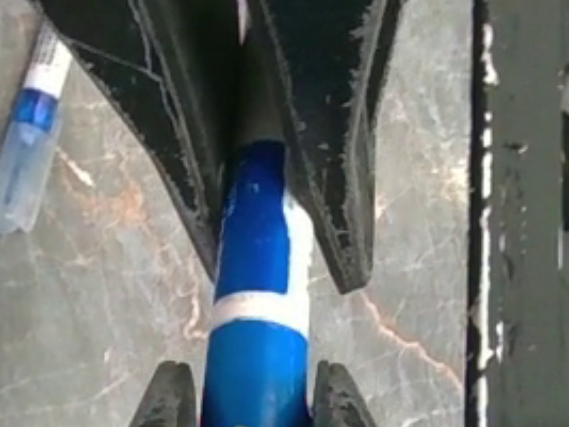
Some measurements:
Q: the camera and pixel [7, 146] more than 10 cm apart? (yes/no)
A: Yes
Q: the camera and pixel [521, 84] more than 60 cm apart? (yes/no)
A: No
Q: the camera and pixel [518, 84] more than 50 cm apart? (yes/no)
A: No
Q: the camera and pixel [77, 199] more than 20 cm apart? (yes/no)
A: Yes
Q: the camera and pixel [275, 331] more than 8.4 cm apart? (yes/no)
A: Yes
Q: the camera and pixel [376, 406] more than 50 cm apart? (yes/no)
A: No
